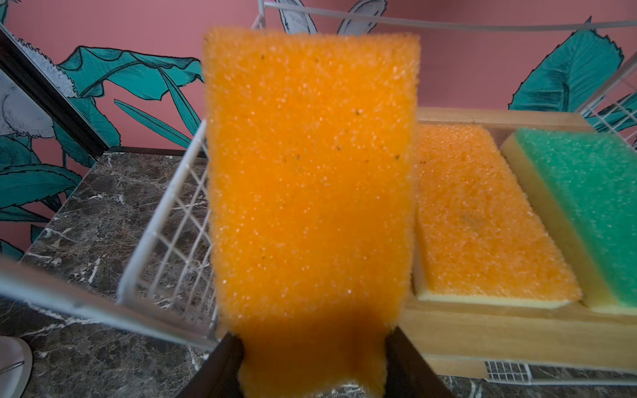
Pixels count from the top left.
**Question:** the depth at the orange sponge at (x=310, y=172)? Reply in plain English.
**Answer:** Relative to the camera, the orange sponge at (x=310, y=172) sits at a depth of 6.9cm.

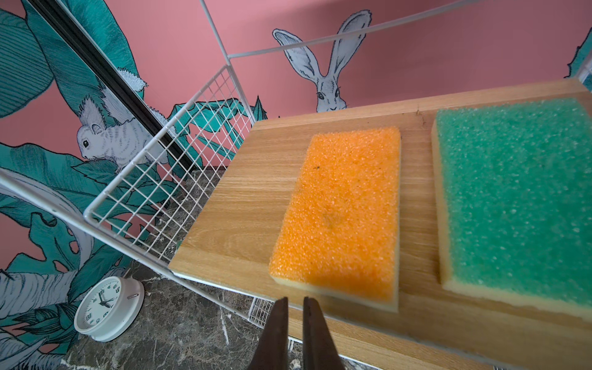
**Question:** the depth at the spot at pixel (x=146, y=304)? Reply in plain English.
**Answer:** Relative to the camera, the spot at pixel (x=146, y=304) sits at a depth of 45.3cm.

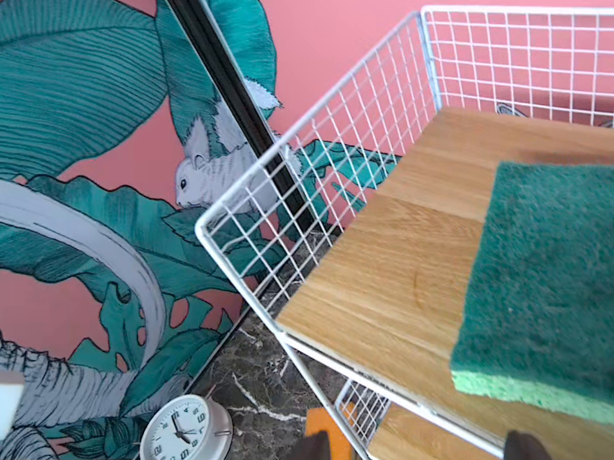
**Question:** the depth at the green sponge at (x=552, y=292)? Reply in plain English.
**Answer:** Relative to the camera, the green sponge at (x=552, y=292) sits at a depth of 16.1cm.

